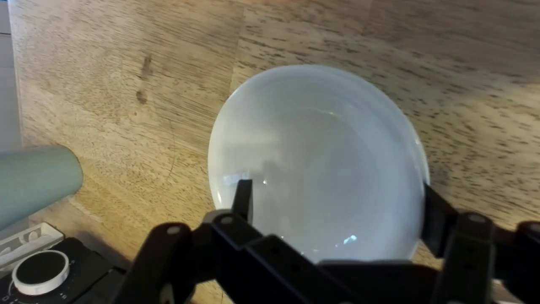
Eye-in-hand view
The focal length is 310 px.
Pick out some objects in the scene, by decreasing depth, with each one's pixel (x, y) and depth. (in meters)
black device with knob: [69, 272]; 0.302 m
light green cup: [31, 180]; 0.296 m

